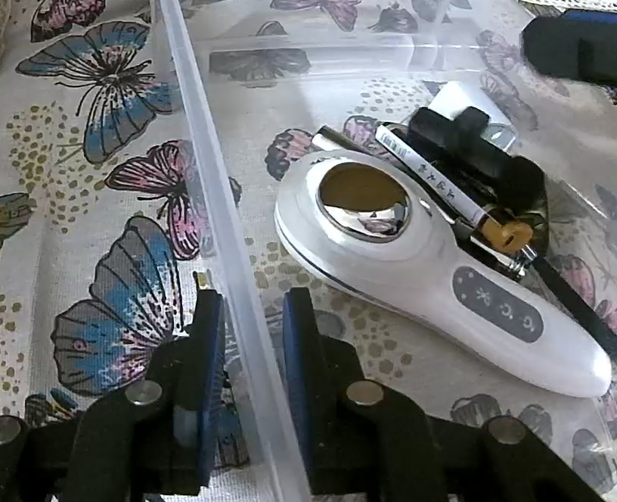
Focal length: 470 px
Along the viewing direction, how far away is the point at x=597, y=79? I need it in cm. 10
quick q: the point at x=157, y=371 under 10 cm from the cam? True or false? true
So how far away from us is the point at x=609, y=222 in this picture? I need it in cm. 21
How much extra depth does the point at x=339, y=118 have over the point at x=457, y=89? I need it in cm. 3
